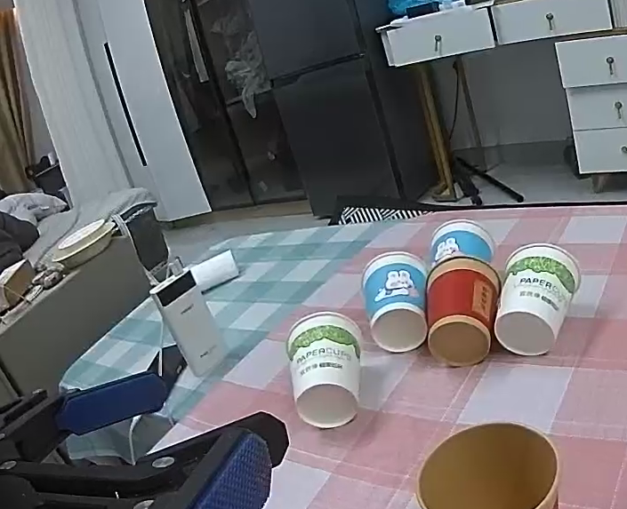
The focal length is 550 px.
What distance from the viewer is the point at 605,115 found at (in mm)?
1816

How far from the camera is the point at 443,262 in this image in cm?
52.7

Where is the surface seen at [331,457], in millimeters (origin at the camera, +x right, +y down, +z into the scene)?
(9, 171, 444)

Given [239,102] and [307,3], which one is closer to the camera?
[307,3]

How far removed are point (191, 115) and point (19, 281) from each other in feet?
8.25

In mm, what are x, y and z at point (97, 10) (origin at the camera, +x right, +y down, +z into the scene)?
(-1794, -1821, 3692)

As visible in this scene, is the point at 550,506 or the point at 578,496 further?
the point at 578,496

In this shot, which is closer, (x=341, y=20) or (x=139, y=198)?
(x=139, y=198)

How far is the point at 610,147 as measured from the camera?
1854 mm

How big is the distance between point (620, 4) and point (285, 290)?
1.57 metres

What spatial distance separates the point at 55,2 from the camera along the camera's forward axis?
12.010 feet

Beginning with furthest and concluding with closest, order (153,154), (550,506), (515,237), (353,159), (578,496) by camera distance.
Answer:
(153,154) > (353,159) > (515,237) > (578,496) > (550,506)

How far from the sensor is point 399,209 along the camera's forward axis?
2.52 m

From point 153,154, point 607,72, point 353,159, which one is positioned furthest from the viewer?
point 153,154

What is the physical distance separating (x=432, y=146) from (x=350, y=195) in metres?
0.47

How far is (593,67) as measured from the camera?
5.740ft

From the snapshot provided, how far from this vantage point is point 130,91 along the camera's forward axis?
3.81 metres

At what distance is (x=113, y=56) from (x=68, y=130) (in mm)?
640

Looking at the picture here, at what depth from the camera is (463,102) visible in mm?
2605

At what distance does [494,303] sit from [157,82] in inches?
139.97

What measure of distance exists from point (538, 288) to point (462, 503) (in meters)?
0.24

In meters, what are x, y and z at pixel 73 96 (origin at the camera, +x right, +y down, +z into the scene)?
(-1.964, -1.206, 3.884)

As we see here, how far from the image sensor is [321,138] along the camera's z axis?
8.700ft
